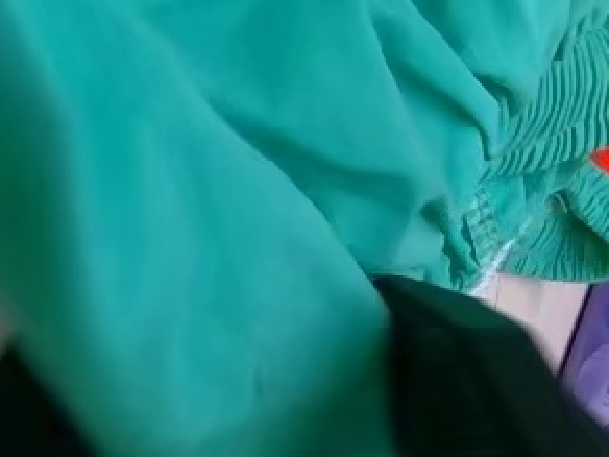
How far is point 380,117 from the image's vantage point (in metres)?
0.098

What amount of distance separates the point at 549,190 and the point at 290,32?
0.313ft

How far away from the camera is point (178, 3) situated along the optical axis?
8.9cm

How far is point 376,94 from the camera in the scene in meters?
0.098

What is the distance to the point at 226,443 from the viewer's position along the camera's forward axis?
7.3cm

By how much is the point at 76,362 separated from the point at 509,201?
11.4 centimetres

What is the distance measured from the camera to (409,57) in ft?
0.341

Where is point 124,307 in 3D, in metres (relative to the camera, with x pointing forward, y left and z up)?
(0.065, 0.014, -0.006)

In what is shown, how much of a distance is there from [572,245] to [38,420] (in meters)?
0.242

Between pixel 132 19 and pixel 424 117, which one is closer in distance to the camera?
pixel 132 19

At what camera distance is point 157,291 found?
6.8 centimetres

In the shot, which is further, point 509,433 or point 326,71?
point 326,71

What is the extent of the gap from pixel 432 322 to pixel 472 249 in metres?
0.074

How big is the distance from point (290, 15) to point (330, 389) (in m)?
0.042

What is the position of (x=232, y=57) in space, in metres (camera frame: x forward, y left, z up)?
(0.091, 0.008, 0.019)

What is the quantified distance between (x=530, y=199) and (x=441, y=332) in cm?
10.0

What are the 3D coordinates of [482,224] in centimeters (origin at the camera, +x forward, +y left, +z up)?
(15.3, -3.1, 0.1)

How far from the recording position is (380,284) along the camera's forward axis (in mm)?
88

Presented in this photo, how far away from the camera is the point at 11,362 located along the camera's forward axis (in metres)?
0.067

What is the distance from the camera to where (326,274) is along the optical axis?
0.081 metres
